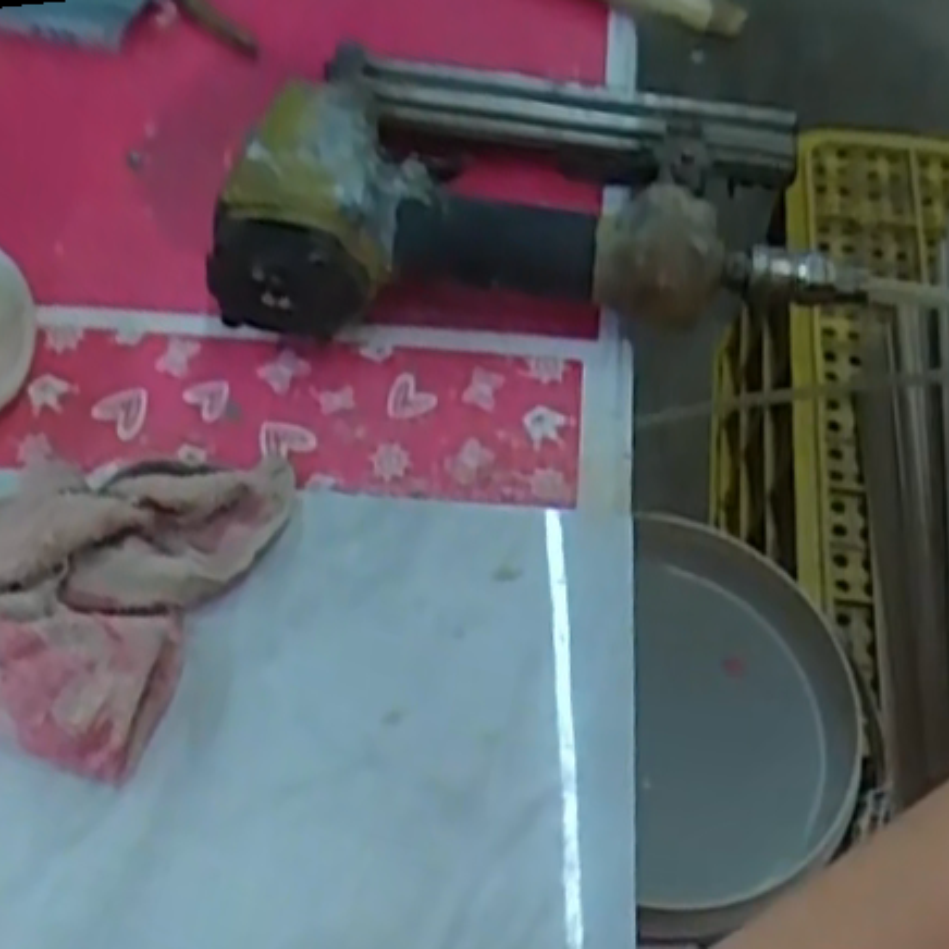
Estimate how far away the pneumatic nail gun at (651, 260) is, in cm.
52.0
